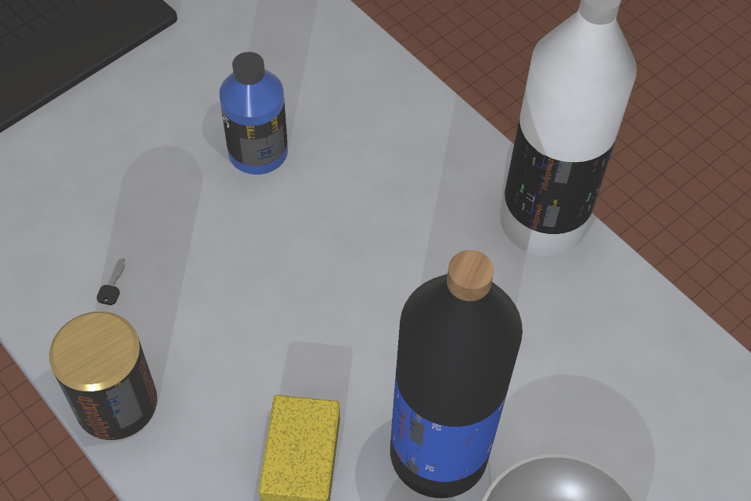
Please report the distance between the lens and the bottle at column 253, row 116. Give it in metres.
1.08 m
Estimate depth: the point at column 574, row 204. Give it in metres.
1.04 m
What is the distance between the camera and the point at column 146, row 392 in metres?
0.97 m
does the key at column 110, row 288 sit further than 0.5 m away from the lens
Yes
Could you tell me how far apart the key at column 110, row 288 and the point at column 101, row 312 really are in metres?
0.14 m
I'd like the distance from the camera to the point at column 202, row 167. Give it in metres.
1.16 m
